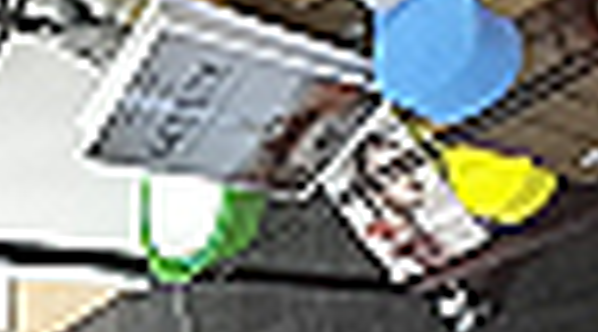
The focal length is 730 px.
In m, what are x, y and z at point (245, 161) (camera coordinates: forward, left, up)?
(0.750, 0.056, 0.004)

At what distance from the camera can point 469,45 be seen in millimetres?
580

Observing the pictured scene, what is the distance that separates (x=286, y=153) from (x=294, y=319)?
42.65 inches

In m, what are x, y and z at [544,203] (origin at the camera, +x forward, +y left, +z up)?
(1.025, -0.344, -0.052)

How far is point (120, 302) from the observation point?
2.55 m

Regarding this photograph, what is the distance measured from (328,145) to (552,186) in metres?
0.39

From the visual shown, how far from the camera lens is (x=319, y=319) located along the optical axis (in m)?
1.69

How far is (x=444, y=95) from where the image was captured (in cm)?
59.8

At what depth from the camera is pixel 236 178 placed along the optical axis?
772 millimetres

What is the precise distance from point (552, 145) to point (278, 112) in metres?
0.35

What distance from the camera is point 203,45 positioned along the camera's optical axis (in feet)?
1.96

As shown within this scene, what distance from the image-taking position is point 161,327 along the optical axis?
90.50 inches

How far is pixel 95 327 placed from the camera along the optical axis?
2715mm

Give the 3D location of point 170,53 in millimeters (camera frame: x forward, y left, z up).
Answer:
(592, 105, 92)

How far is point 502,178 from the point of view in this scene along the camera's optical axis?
920mm
